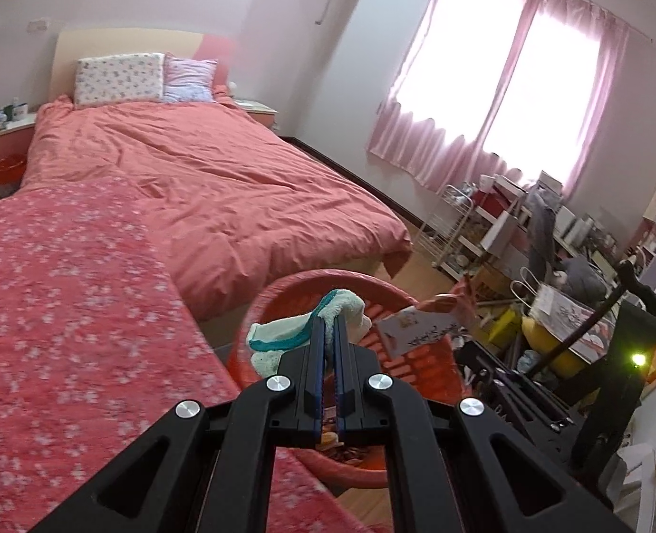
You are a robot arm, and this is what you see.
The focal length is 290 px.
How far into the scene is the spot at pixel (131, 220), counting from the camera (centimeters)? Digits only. 31.4
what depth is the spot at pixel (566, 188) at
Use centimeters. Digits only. 152.6
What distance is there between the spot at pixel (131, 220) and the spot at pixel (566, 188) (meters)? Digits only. 2.354
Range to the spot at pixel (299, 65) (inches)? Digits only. 99.4
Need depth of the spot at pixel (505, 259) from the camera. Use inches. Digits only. 63.6
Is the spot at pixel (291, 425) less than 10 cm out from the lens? Yes.
